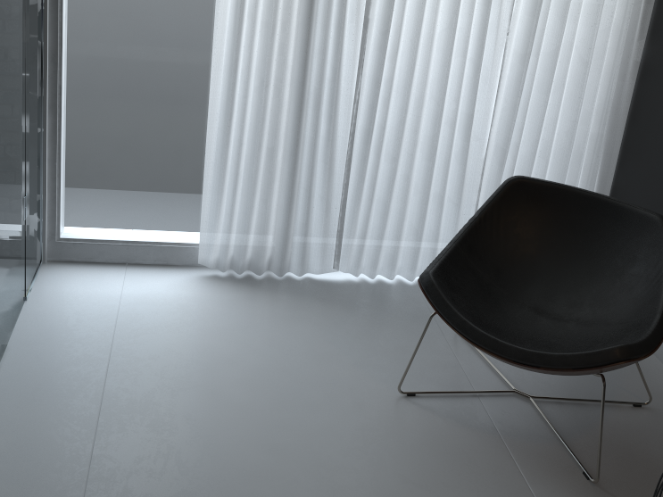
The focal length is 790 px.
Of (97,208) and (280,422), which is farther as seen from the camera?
(97,208)

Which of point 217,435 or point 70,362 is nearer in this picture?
point 217,435

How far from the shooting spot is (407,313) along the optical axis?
338cm

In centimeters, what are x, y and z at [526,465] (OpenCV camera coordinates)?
(61, 67, 258)

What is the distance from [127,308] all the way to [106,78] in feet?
3.10

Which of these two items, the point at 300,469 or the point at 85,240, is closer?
the point at 300,469

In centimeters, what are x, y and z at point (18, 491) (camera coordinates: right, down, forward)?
(-85, 65, 220)

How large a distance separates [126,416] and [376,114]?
158cm

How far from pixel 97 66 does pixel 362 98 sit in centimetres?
111

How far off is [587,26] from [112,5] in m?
1.98

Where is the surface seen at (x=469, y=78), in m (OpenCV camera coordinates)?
(0.59, -0.72, 3.31)

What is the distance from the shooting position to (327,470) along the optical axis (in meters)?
2.44

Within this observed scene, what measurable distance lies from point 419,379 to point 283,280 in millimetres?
852

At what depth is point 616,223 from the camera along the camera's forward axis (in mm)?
2900

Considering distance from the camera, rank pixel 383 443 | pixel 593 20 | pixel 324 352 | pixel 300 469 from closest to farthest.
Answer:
pixel 300 469, pixel 383 443, pixel 324 352, pixel 593 20

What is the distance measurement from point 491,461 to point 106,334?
1424 mm

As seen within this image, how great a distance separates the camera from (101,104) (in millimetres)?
3220

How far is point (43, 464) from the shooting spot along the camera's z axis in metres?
2.30

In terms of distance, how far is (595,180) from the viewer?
140 inches

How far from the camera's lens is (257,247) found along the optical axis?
347 centimetres

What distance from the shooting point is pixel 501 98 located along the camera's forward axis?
3399 millimetres

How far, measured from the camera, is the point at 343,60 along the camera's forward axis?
10.5 ft

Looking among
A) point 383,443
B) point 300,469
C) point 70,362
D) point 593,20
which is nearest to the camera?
point 300,469
